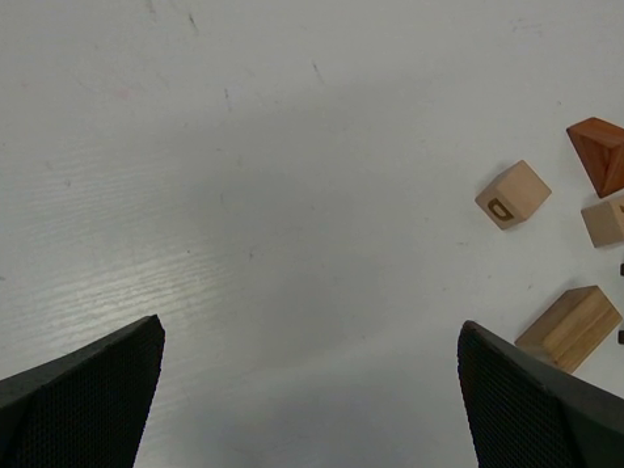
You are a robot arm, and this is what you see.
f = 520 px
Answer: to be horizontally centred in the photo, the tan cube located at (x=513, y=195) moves left.
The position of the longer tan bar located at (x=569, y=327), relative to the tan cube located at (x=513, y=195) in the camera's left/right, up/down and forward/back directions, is 3.5 cm right, 8.4 cm down and 0.4 cm back.
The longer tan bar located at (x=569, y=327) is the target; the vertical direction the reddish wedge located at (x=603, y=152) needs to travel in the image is down.
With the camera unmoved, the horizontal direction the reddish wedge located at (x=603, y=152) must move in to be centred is left.
